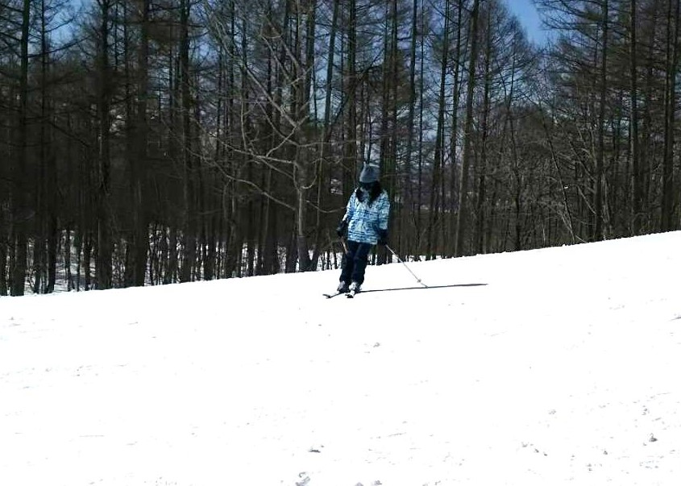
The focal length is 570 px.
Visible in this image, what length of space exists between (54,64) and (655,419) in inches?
866

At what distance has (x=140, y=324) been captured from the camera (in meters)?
7.10

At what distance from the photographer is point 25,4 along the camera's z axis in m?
17.3

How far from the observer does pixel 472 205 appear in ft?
88.9

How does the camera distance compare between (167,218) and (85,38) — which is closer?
(85,38)

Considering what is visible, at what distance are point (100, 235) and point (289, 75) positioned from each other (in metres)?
10.4

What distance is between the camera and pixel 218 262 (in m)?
29.6

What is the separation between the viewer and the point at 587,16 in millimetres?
17797

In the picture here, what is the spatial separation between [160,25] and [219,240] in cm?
1323

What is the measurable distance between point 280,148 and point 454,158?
1220 cm

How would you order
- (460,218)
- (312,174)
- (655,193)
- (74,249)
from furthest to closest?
(74,249) → (655,193) → (460,218) → (312,174)

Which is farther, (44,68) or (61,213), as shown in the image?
(61,213)

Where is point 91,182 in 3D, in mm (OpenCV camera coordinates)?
(-12061, -2928, 27734)

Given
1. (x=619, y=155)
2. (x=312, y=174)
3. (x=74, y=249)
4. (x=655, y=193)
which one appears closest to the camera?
(x=312, y=174)

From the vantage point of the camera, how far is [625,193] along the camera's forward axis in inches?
960

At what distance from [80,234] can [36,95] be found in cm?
794

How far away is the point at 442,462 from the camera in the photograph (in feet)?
9.63

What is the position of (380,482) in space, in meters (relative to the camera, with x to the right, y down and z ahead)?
(0.20, 1.17, 2.79)

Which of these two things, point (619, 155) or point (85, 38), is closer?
point (85, 38)

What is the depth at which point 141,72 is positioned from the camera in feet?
59.6

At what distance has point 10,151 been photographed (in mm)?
21688

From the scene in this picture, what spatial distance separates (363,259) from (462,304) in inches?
80.7

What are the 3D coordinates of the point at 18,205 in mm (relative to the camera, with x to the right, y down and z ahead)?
(-10933, -1288, 19469)
